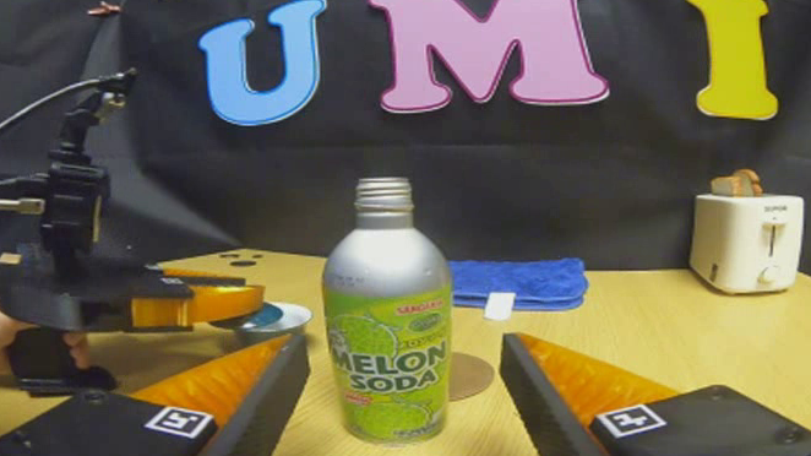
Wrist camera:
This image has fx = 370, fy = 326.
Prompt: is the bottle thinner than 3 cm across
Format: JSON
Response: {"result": false}

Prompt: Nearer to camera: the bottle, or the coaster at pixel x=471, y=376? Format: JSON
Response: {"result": "bottle"}

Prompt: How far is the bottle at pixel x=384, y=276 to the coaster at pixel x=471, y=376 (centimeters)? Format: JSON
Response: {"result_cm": 16.4}

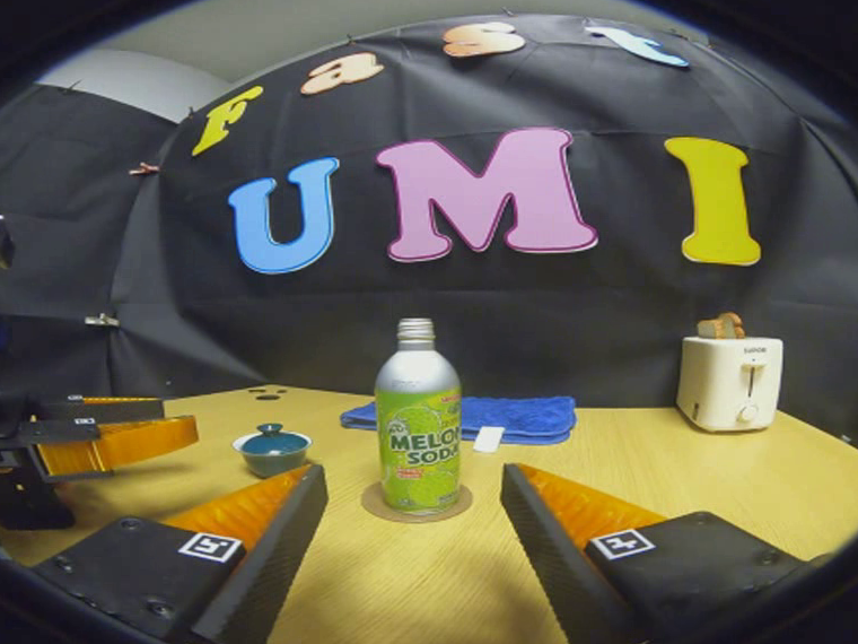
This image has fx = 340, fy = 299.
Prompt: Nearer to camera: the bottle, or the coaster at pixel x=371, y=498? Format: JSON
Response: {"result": "bottle"}

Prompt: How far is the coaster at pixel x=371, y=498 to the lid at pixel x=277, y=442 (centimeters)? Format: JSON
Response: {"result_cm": 11.5}

